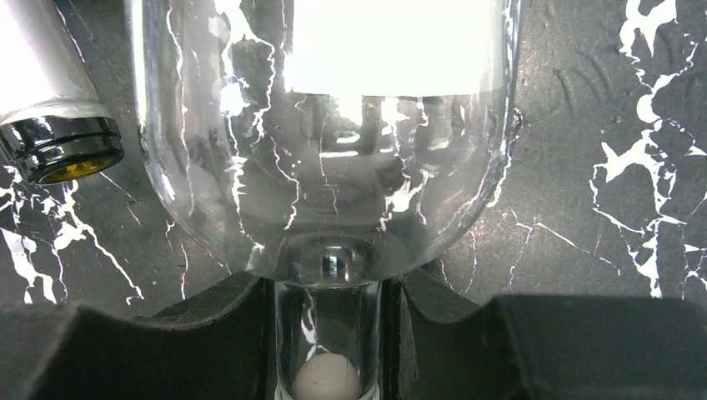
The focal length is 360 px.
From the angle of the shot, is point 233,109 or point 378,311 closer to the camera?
point 233,109

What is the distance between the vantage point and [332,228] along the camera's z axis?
0.261 ft

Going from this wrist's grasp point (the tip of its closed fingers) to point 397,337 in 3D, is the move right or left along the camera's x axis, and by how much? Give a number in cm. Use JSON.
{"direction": "right", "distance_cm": 1.8}

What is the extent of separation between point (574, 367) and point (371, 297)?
7.0 cm

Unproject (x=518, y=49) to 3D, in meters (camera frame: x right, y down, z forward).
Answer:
(0.060, -0.056, 0.130)

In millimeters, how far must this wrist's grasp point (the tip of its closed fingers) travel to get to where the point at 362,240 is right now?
69

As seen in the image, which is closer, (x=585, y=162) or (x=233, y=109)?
(x=233, y=109)

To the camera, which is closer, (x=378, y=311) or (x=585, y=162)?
(x=378, y=311)

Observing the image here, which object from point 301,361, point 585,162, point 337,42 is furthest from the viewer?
point 585,162

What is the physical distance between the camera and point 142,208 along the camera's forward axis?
0.166m

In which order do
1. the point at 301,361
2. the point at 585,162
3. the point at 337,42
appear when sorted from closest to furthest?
1. the point at 337,42
2. the point at 301,361
3. the point at 585,162

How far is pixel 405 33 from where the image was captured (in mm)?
72

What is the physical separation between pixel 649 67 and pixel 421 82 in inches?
4.19

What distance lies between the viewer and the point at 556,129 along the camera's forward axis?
13.4cm

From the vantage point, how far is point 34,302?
187 millimetres

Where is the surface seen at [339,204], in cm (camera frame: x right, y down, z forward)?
(-0.3, 0.0, 7.7)

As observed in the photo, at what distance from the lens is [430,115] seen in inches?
2.99

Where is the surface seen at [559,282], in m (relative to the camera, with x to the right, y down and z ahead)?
(0.083, 0.032, 0.146)

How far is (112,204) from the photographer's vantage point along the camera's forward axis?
168mm

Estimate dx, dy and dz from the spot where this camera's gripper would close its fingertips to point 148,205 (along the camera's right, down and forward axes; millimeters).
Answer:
(-87, -17, 16)

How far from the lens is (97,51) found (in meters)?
0.154

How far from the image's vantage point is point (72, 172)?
109 millimetres

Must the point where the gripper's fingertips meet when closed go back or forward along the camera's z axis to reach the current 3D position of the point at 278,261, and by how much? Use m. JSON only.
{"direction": "back", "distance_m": 0.066}

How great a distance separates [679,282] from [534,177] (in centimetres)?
7.0

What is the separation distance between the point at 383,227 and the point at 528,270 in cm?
9.4

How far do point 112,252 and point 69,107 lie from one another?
0.096 m

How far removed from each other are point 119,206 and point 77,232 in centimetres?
2.9
